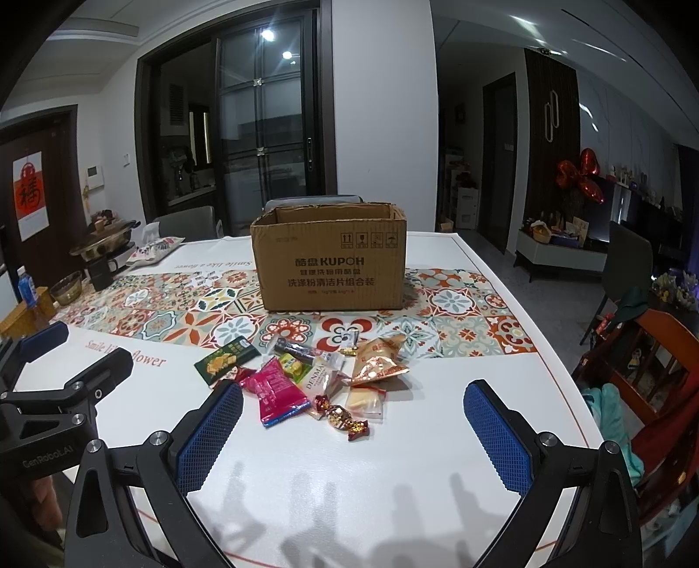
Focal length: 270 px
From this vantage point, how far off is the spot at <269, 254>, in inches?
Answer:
15 inches
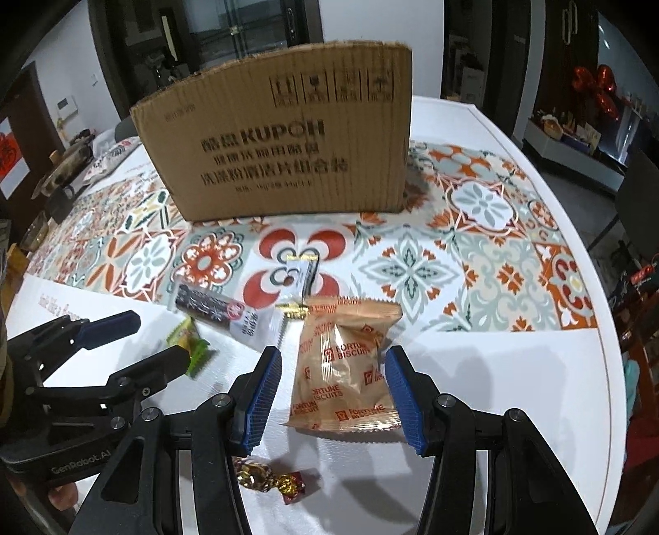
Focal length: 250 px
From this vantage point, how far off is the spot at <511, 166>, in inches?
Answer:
11 inches
